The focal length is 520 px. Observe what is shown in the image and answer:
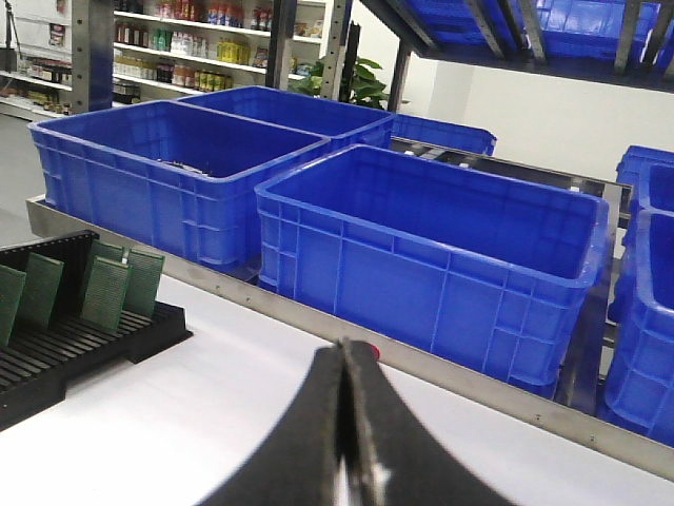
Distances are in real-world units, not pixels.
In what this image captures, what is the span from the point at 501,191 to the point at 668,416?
0.408 metres

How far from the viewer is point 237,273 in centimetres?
77.6

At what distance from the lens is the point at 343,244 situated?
654 mm

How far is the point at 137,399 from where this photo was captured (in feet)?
1.755

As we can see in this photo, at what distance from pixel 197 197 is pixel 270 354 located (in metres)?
0.255

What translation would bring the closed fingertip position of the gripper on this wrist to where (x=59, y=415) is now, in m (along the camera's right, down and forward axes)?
(-0.263, 0.134, 0.380)

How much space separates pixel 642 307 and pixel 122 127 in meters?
0.943

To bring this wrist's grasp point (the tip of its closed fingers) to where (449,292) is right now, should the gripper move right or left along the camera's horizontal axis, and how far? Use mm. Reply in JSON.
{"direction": "right", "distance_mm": 132}

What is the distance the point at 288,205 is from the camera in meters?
0.673

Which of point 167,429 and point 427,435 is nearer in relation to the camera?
point 427,435

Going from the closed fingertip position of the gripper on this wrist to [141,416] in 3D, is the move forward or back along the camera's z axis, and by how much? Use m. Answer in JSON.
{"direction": "forward", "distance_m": 0.396}

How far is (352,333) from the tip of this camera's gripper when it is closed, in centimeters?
57.8

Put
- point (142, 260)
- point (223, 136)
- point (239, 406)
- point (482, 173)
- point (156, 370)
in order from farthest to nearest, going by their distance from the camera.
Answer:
point (223, 136)
point (482, 173)
point (142, 260)
point (156, 370)
point (239, 406)

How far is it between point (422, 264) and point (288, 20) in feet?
3.805

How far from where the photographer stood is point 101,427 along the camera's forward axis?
490 millimetres

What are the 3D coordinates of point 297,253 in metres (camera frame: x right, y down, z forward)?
(-0.049, 0.017, 0.697)

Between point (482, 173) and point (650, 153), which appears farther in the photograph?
point (650, 153)

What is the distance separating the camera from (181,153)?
3.795 feet

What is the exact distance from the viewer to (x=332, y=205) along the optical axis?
907 millimetres

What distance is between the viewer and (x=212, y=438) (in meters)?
0.499

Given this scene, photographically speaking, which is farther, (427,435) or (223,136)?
(223,136)

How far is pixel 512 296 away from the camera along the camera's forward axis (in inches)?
22.51

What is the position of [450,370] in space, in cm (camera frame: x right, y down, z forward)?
(14.1, 15.7, 63.2)

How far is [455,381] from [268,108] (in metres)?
0.976

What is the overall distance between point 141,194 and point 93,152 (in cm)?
10.5

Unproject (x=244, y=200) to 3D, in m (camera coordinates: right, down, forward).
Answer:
(-0.133, -0.060, 0.774)

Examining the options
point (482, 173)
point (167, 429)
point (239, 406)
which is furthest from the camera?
point (482, 173)
